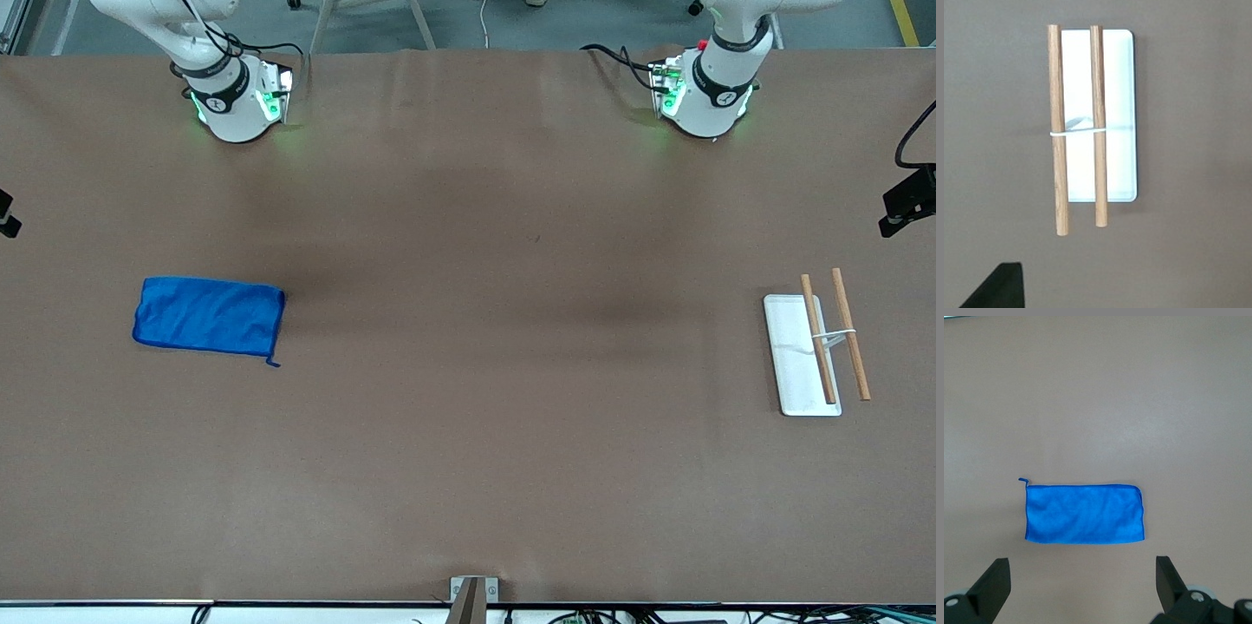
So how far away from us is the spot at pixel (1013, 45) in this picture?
63.5 cm
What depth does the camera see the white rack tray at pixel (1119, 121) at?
62.0 cm
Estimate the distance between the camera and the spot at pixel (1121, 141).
62.6 cm
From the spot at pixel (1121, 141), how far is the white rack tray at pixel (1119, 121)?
2.9 cm
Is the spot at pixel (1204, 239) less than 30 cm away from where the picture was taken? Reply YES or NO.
NO
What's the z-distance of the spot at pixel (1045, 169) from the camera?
66.1 cm
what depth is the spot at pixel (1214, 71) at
58.6 cm
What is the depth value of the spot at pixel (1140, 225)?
64.9 cm
